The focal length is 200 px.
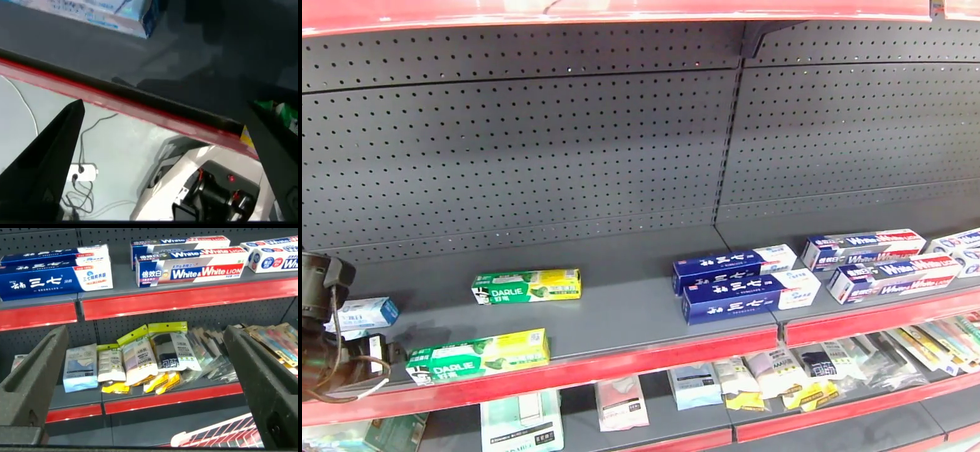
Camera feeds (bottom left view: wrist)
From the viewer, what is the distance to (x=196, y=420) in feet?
3.896

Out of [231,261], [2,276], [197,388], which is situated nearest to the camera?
[2,276]

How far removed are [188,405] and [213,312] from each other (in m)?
0.585

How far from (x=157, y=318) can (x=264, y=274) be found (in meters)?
0.455

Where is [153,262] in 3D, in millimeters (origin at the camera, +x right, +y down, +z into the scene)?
(7, -148, 394)

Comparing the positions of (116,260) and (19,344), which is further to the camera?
(19,344)

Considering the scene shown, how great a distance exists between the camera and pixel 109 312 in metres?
0.405

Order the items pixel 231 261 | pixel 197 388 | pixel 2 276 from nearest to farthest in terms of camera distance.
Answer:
pixel 2 276 → pixel 231 261 → pixel 197 388

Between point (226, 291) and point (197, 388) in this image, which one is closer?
point (226, 291)

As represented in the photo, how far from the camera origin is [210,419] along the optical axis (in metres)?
1.205

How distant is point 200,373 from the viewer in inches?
30.09

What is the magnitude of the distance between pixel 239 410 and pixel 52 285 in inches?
48.00

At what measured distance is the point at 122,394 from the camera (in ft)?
2.403

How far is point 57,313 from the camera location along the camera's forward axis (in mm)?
382

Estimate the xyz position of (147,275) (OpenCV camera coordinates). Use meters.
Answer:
(-0.003, -0.128, 0.410)

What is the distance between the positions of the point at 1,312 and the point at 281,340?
0.990 metres

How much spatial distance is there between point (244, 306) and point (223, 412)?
24.81 inches

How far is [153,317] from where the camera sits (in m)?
0.868

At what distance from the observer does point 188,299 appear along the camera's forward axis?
0.439 metres

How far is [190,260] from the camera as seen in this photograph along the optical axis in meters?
0.413

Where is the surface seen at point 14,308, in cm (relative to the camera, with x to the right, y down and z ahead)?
(-25.5, -6.0, 36.4)

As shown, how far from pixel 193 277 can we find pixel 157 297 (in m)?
0.090
